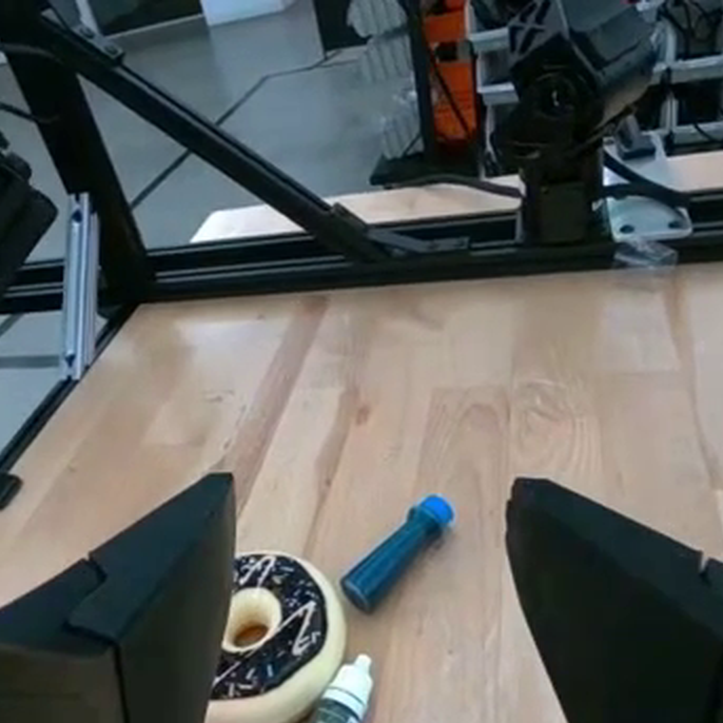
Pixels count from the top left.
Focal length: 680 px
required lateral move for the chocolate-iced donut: Left.
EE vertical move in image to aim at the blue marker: Down.
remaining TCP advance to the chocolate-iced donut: 12.1 centimetres.
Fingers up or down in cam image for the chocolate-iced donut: Down.
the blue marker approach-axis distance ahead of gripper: 15.5 centimetres.
